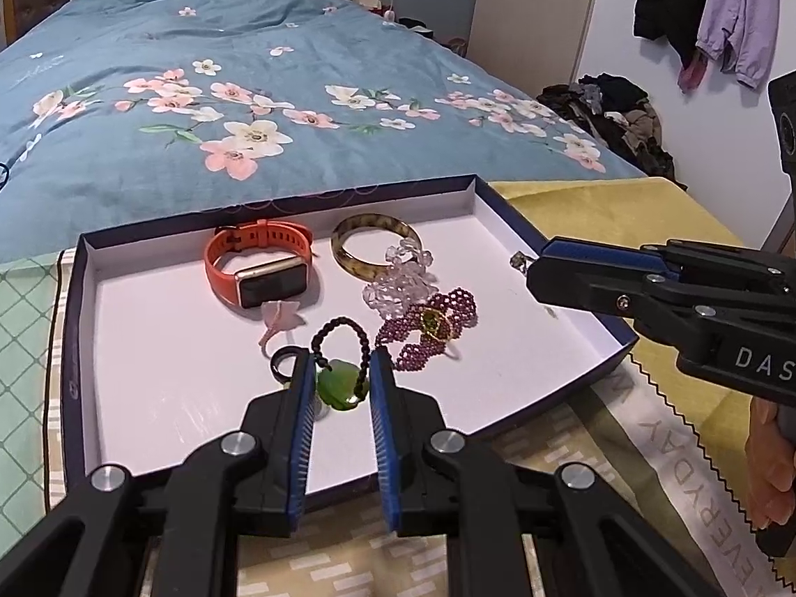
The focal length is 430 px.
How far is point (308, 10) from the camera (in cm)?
154.4
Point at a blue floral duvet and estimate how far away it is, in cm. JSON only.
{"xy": [159, 117], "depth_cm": 53.7}
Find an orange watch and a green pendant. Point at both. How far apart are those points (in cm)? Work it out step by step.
Orange watch: at (275, 281), depth ≈ 24.1 cm
Green pendant: at (337, 379), depth ≈ 12.3 cm
Difference across the image ≈ 4.1 cm
Depth difference = 24.1 - 12.3 = 11.8 cm
Total distance = sqrt(difference across the image^2 + depth difference^2) = sqrt(4.1^2 + 11.8^2) = 12.5 cm
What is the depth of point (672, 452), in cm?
17.7
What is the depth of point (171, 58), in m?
0.796
